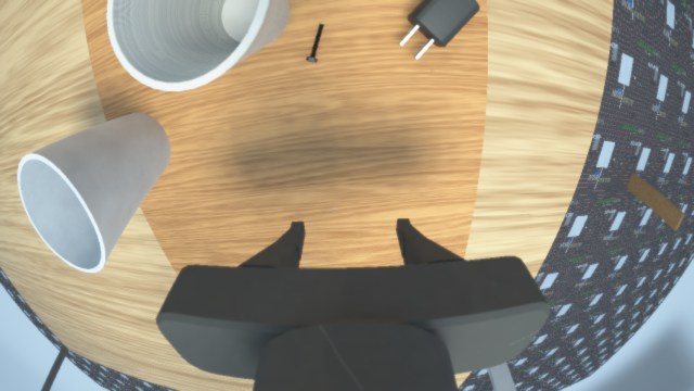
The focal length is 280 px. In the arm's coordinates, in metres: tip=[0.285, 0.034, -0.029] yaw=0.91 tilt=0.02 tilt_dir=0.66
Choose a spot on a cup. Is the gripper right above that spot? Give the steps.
Cup: pixel (190, 37)
Where the gripper would land: (347, 171)
Offset right in the picture ≈ -0.079 m
Offset up in the picture ≈ 0.105 m
Picture right, in the arm's axes = (cos(yaw), sin(yaw)) = (cos(0.91), sin(0.91)) = (0.614, 0.790)
Picture up, in the arm's axes = (-sin(yaw), cos(yaw)) = (-0.790, 0.614)
Move = offset right · picture right + offset up · picture up = -0.079 · (0.614, 0.790) + 0.105 · (-0.790, 0.614) = (-0.131, 0.002) m
New position = tip + move = (0.285, 0.034) + (-0.131, 0.002) = (0.154, 0.036) m
Distance to move = √((-0.131)² + 0.002²) = 0.131 m
Lined up (within 0.02 m)? 0.131 ≥ 0.02, so no
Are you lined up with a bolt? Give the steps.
Bolt: pixel (316, 45)
Where the gripper would land: (347, 171)
Offset right in the picture ≈ -0.017 m
Offset up in the picture ≈ 0.091 m
Picture right, in the arm's axes = (cos(yaw), sin(yaw)) = (cos(0.91), sin(0.91)) = (0.614, 0.790)
Picture up, in the arm's axes = (-sin(yaw), cos(yaw)) = (-0.790, 0.614)
Move = offset right · picture right + offset up · picture up = -0.017 · (0.614, 0.790) + 0.091 · (-0.790, 0.614) = (-0.082, 0.042) m
New position = tip + move = (0.285, 0.034) + (-0.082, 0.042) = (0.203, 0.076) m
Distance to move = √((-0.082)² + 0.042²) = 0.092 m
Lined up (within 0.02 m)? 0.092 ≥ 0.02, so no
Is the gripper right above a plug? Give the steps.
Plug: pixel (440, 21)
Where the gripper would land: (347, 171)
Offset right in the picture ≈ 0.057 m
Offset up in the picture ≈ 0.106 m
Picture right, in the arm's axes = (cos(yaw), sin(yaw)) = (cos(0.91), sin(0.91)) = (0.614, 0.790)
Picture up, in the arm's axes = (-sin(yaw), cos(yaw)) = (-0.790, 0.614)
Move = offset right · picture right + offset up · picture up = 0.057 · (0.614, 0.790) + 0.106 · (-0.790, 0.614) = (-0.049, 0.110) m
New position = tip + move = (0.285, 0.034) + (-0.049, 0.110) = (0.236, 0.144) m
Distance to move = √((-0.049)² + 0.110²) = 0.120 m
Lined up (within 0.02 m)? 0.120 ≥ 0.02, so no
